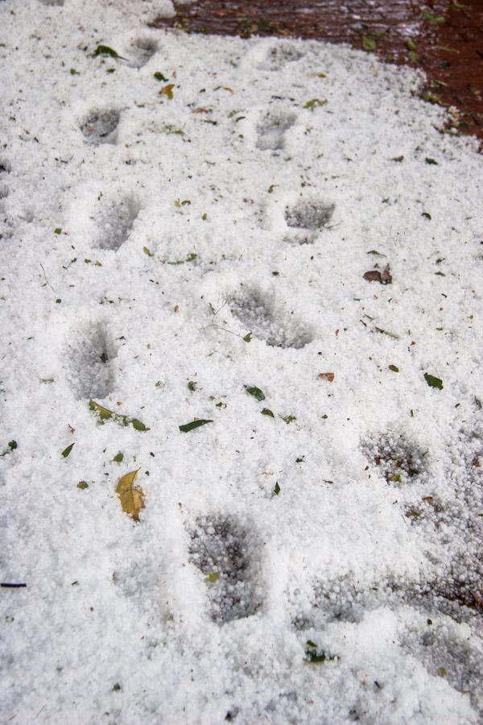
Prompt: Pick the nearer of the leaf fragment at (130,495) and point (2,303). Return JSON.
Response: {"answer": "leaf fragment at (130,495)"}

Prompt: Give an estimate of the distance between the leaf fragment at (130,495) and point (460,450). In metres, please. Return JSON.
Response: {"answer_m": 0.76}

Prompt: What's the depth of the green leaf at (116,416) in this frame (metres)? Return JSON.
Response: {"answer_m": 1.67}

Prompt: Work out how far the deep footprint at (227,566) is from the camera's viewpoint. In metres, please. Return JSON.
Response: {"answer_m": 1.53}

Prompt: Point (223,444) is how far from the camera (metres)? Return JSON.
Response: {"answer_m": 1.65}

